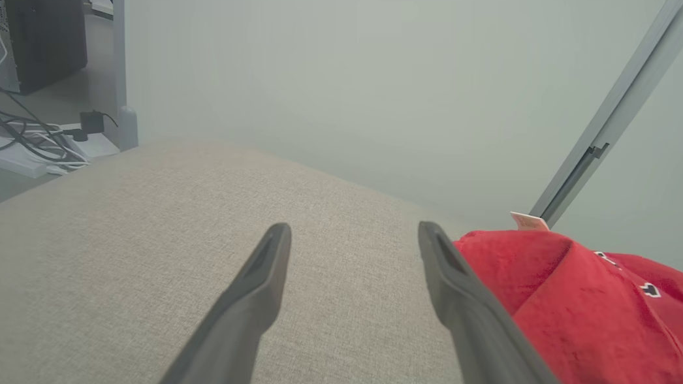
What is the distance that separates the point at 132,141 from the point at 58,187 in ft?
1.898

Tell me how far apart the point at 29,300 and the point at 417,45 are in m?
0.632

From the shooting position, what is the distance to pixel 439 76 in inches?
24.61

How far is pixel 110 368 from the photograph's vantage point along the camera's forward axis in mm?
174

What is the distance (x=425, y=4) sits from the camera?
0.580m

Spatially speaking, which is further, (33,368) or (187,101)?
(187,101)

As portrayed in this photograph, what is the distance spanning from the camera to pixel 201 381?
2.20 inches

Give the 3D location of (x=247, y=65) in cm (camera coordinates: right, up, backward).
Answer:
(-19.1, 25.8, -68.4)

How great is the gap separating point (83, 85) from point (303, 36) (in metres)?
1.373

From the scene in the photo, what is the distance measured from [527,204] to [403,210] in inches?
17.25

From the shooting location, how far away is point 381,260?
0.303 meters

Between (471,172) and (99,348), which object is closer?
(99,348)

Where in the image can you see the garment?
(607, 326)

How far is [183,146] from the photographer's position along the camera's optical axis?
442 mm

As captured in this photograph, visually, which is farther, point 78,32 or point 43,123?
point 78,32

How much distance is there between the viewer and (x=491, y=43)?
0.585 m

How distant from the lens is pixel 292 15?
627 mm

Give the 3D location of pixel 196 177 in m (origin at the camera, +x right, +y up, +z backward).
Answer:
(-0.159, 0.015, -0.364)
